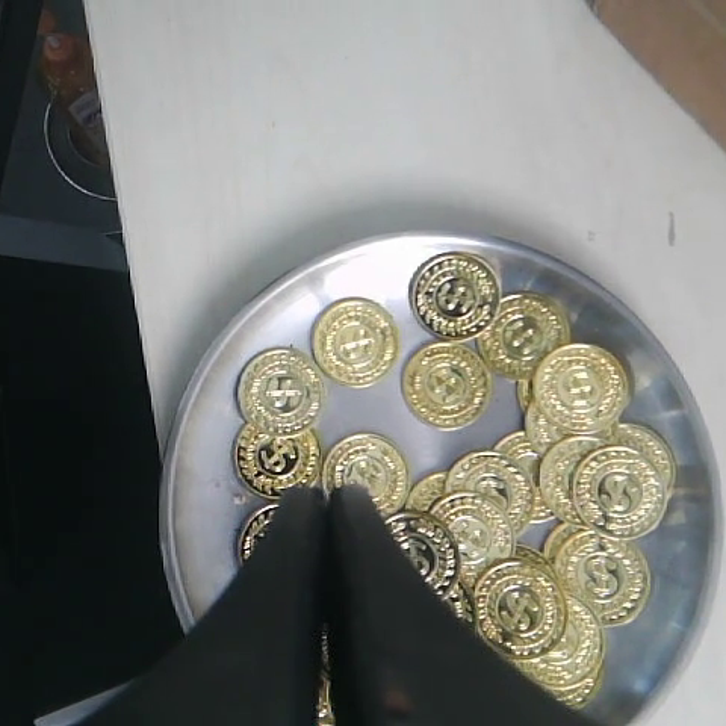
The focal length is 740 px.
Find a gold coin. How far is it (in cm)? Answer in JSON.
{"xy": [356, 333], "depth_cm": 29.5}
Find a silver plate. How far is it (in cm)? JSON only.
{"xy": [204, 502], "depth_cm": 28.1}
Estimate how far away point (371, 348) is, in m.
0.295
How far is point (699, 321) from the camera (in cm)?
29.8
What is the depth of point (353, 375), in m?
0.293
